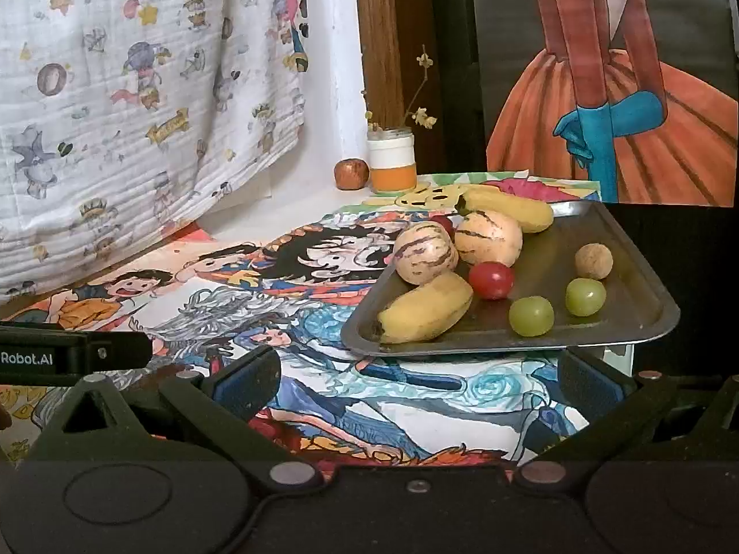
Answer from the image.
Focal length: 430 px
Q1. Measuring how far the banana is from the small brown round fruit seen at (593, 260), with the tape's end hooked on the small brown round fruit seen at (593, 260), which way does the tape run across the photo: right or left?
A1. left

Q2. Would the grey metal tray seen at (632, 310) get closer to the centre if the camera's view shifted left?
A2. no

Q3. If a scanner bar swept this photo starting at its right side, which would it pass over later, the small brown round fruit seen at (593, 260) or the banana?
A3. the banana

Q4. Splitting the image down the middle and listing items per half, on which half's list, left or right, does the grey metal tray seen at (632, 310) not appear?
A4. left

